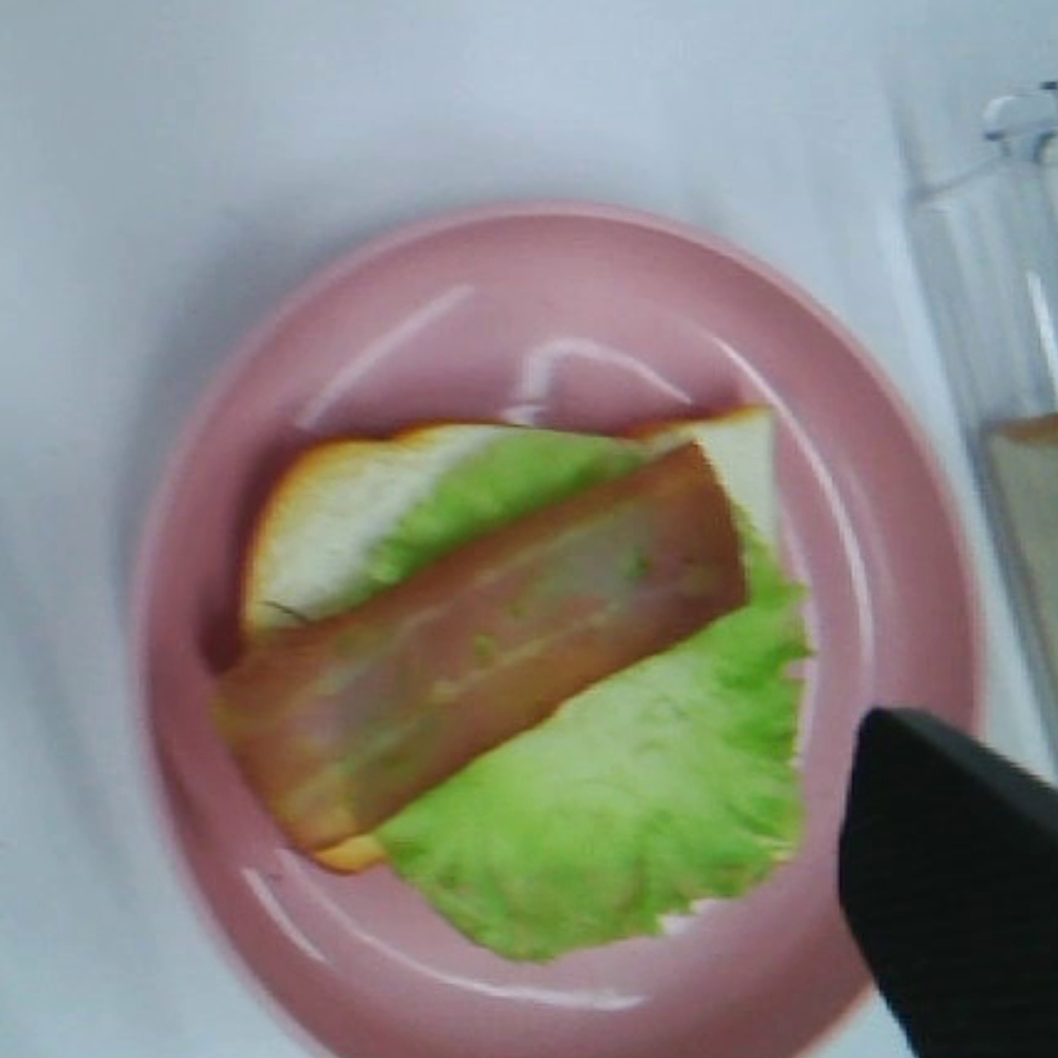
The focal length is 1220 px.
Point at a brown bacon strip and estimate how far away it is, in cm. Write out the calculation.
Position in the image: (480, 637)
Edge pixels: (242, 771), (731, 527)
Apparent span = √((731 - 242)² + (771 - 527)²) = 546 px
Actual span ≈ 12.3 cm
Depth = focal length · actual span / apparent span = 1220 · 12.3 / 546 = 27.5 cm
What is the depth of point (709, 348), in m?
0.308
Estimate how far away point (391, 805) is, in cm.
26.2
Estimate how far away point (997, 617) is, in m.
0.341
